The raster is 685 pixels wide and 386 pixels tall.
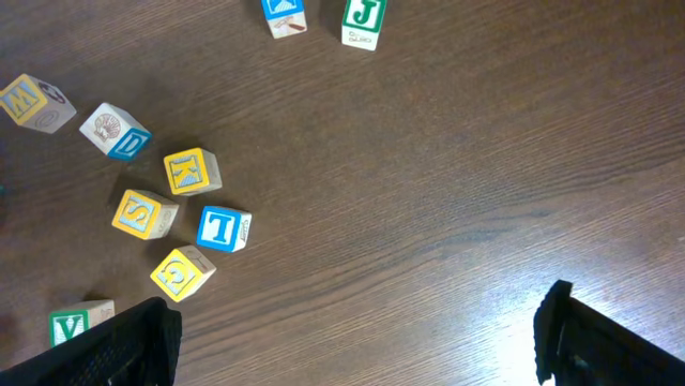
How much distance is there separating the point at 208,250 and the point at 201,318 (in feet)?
0.19

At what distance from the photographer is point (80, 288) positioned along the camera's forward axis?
0.29 m

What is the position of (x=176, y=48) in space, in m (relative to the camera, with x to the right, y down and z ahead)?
(-0.144, -0.126, 0.304)

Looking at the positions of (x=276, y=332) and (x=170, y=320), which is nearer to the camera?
(x=170, y=320)

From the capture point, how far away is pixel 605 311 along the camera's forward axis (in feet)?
0.95

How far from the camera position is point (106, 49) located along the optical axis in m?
0.30

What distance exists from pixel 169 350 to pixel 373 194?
0.22 metres

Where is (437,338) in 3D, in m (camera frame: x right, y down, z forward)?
(0.082, 0.122, 0.289)

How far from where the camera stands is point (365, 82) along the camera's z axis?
0.988ft

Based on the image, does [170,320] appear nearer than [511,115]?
Yes

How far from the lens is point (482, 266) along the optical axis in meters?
0.29

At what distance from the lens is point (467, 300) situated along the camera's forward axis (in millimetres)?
291

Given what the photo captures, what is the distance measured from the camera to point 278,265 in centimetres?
29.3

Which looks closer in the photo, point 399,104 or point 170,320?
point 170,320

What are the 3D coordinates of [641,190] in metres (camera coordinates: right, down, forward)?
(0.259, -0.002, 0.294)

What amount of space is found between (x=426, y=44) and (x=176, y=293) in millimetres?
290

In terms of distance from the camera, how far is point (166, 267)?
26.3cm

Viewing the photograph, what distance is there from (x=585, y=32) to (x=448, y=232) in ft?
0.70

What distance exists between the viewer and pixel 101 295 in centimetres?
29.3

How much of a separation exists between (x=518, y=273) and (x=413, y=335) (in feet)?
0.34

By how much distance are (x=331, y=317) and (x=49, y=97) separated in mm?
291
